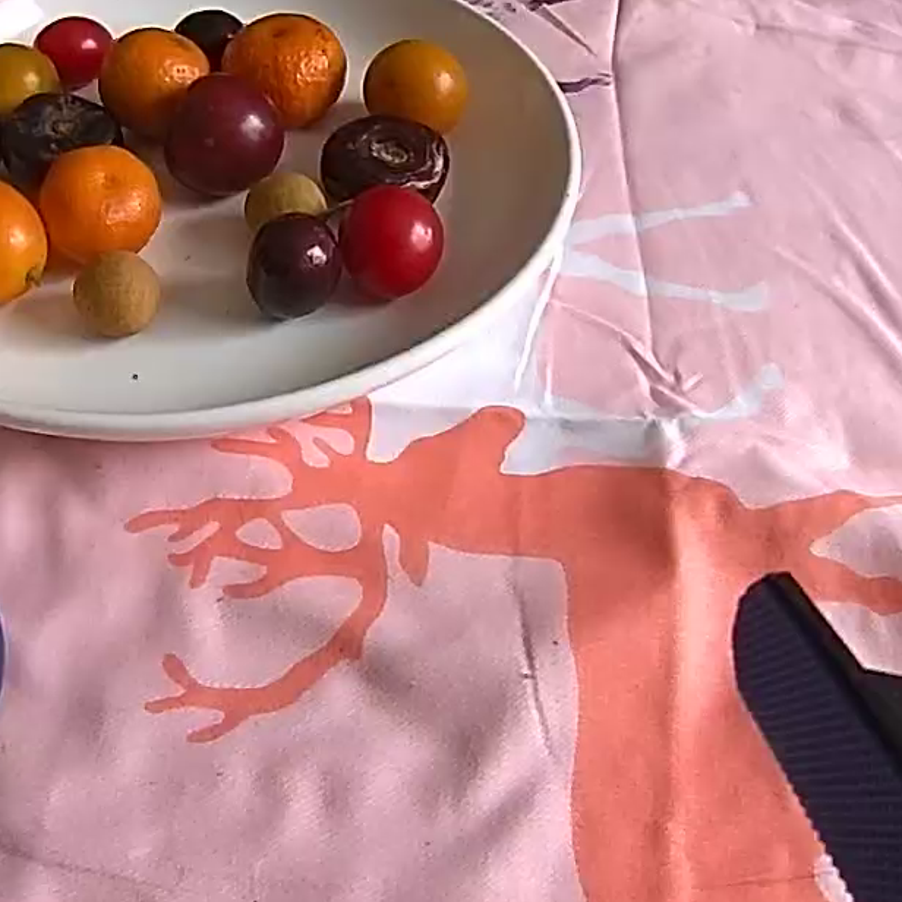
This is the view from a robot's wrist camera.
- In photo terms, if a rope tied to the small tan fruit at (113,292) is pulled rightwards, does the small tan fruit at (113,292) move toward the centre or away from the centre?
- Toward the centre
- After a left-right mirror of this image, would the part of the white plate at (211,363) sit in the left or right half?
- Right
